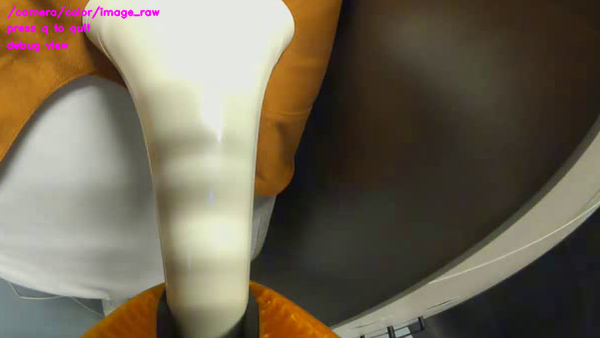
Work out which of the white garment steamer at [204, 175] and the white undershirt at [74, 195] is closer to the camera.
The white garment steamer
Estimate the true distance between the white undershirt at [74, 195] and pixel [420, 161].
22.8 cm
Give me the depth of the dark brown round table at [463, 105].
12.0 cm
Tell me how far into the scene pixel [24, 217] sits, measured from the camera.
19.4 cm
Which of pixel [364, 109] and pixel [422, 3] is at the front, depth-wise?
Pixel [422, 3]
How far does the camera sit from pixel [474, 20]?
10.2 cm
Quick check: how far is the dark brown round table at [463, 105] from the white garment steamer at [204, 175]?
10.7 cm
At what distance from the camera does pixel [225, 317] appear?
11.1 cm
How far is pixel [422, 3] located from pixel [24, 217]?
31.9 cm
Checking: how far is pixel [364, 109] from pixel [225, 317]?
14.1 cm
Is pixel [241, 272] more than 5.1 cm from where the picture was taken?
Yes
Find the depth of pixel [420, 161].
14.8 cm
